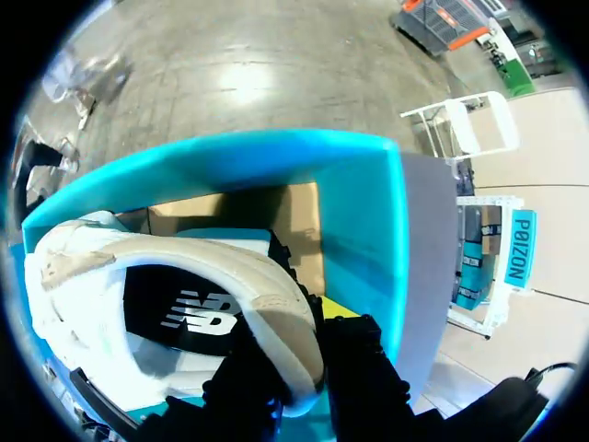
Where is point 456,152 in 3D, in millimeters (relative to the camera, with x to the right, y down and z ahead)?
(1523, -753, 1426)

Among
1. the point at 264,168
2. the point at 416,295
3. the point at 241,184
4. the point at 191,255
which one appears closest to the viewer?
the point at 191,255

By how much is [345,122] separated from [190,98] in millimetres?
971

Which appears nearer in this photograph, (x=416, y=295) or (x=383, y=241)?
(x=383, y=241)

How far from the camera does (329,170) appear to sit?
16.8cm

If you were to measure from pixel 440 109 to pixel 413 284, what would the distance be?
2052 mm

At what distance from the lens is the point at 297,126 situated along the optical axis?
3.234ft

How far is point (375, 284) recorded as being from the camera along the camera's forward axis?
132 mm

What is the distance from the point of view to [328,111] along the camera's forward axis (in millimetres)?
1030

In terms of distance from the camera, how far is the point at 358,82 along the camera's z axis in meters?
1.080

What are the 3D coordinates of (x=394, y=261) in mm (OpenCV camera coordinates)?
(53, 22, 108)

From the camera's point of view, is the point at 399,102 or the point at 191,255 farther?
the point at 399,102

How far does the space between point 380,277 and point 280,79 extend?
1.265m

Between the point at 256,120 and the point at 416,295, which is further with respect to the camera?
the point at 256,120

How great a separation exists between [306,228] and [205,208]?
0.391 ft

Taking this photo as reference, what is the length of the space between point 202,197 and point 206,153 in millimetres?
136

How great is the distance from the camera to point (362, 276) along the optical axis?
0.491 ft

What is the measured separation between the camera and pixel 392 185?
102 millimetres

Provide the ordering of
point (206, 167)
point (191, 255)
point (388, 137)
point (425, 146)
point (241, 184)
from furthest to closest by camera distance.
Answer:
1. point (425, 146)
2. point (388, 137)
3. point (241, 184)
4. point (206, 167)
5. point (191, 255)

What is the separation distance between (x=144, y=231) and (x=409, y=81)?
2046mm

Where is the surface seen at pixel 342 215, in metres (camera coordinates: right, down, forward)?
(0.032, -0.010, 0.171)

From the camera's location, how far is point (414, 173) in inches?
11.05

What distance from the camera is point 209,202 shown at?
19.6 centimetres
